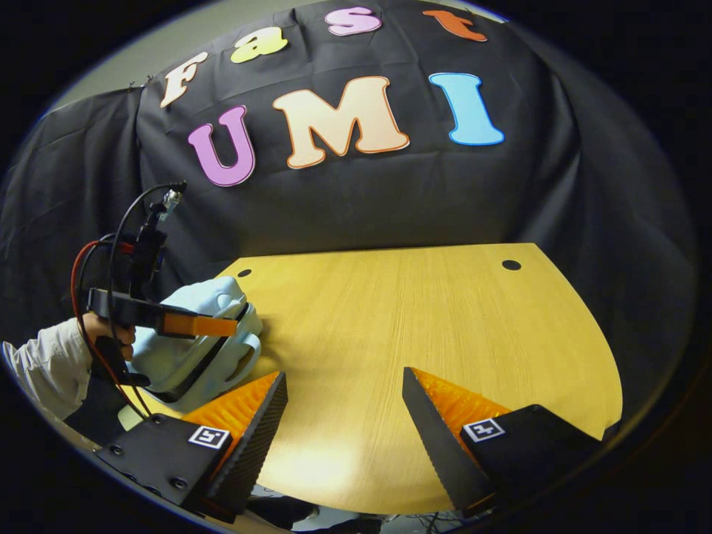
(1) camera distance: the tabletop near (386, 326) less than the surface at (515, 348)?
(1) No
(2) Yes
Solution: 1
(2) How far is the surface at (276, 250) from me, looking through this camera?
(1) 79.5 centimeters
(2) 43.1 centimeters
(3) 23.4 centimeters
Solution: 1
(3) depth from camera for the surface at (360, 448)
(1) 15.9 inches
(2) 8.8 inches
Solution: 2
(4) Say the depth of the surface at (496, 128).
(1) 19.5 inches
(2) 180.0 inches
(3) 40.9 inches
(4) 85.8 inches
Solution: 1
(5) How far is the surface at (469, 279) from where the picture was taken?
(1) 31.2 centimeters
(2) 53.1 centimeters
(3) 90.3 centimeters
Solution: 2
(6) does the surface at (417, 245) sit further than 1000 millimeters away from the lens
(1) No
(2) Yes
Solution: 1
